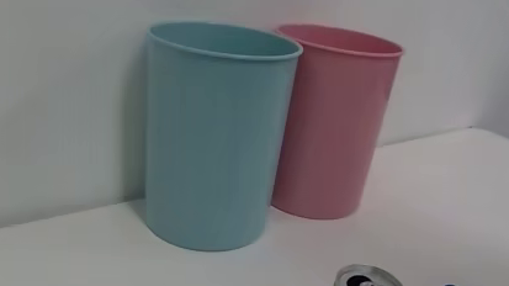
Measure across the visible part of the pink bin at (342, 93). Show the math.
Actual size ~ 26.4 cm
Edge pixels: (334, 218), (340, 29)
Size in the image = sqrt((340 - 334)**2 + (218 - 29)**2) = 189 px
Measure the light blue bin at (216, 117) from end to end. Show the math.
Actual size ~ 26.5 cm
Edge pixels: (221, 250), (225, 25)
Size in the image = sqrt((225 - 221)**2 + (250 - 25)**2) = 225 px
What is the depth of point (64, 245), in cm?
52.2
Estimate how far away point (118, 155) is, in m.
0.59
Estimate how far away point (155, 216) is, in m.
0.55
